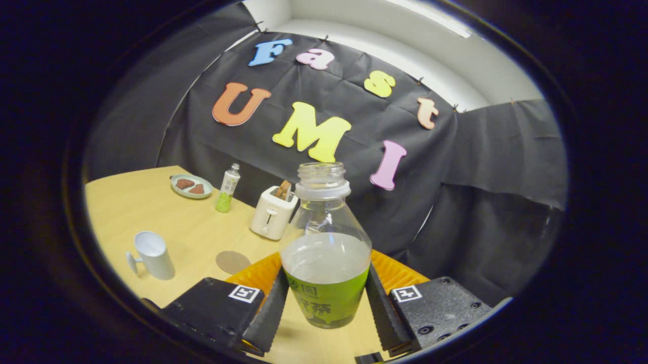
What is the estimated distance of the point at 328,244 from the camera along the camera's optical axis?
9.7 centimetres

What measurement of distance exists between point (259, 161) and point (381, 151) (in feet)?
2.115

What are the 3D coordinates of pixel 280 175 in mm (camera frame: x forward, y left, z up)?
(785, 237, 55)

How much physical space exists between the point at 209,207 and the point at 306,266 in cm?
61.9

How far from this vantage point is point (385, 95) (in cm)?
80.4

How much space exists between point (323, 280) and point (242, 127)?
0.873 metres

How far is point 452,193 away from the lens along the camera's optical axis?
0.801 m

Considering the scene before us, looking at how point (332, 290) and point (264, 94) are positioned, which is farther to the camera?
point (264, 94)

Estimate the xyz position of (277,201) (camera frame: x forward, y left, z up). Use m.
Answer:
(0.516, 0.169, -0.061)

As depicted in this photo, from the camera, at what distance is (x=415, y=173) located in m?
0.900

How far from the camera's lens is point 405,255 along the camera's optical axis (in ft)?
2.916

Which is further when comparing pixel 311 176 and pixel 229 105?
pixel 229 105

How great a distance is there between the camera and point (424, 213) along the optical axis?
0.921 m

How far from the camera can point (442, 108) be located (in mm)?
871

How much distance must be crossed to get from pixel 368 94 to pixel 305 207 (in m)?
0.960

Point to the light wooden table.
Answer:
[167,223]

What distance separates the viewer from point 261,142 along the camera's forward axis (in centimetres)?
74.5

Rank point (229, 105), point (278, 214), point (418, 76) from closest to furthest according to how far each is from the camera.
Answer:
point (278, 214), point (229, 105), point (418, 76)
